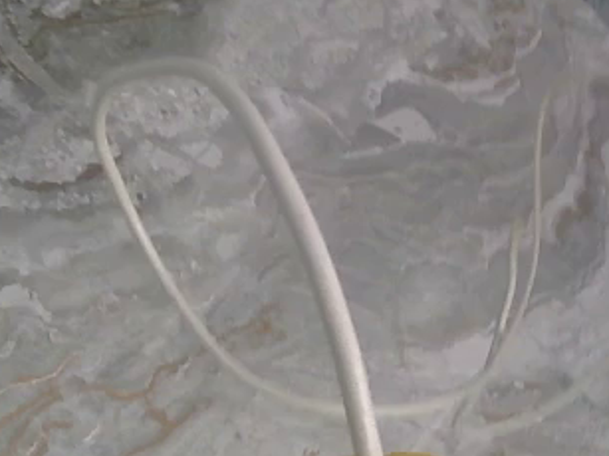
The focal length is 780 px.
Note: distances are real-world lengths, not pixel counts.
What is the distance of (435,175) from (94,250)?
0.167 metres

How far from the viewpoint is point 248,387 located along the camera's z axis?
27.2cm

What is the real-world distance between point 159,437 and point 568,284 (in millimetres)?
223

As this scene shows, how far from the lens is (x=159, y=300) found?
0.882ft

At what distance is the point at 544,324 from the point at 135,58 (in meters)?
0.216

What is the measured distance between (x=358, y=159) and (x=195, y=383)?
0.422ft

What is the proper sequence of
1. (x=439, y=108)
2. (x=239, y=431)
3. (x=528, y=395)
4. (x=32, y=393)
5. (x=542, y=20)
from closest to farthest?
(x=32, y=393), (x=239, y=431), (x=528, y=395), (x=439, y=108), (x=542, y=20)

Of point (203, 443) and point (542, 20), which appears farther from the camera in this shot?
point (542, 20)

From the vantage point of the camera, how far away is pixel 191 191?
0.292 metres

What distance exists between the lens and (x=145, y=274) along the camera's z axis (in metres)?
0.270

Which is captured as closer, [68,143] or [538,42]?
[68,143]

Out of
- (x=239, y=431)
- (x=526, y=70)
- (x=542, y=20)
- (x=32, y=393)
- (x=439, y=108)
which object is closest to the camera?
(x=32, y=393)

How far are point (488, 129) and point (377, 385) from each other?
16.5 cm

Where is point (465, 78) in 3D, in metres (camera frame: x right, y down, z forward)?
(0.085, -0.080, 0.406)

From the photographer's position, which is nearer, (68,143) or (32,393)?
(32,393)

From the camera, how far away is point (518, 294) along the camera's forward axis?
1.175ft

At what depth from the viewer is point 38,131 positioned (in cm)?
27.2

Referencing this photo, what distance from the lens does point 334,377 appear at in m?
0.289

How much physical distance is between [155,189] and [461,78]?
19.2 cm

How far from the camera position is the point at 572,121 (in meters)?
0.443

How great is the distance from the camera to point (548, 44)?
464mm

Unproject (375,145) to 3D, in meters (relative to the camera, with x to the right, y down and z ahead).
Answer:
(0.033, -0.037, 0.351)

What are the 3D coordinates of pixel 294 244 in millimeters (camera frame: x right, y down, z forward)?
(-3, 6, 305)
